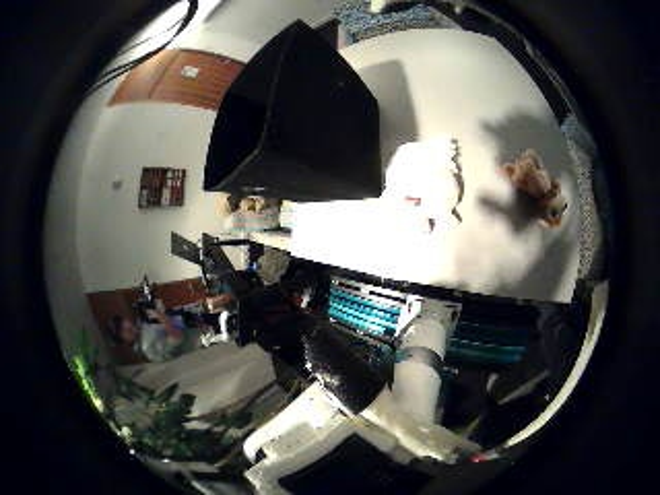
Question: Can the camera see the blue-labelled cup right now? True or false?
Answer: False

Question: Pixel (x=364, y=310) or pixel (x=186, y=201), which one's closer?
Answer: pixel (x=364, y=310)

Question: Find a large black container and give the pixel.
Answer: (x=289, y=114)

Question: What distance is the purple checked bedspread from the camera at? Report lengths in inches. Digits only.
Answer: Not in this picture

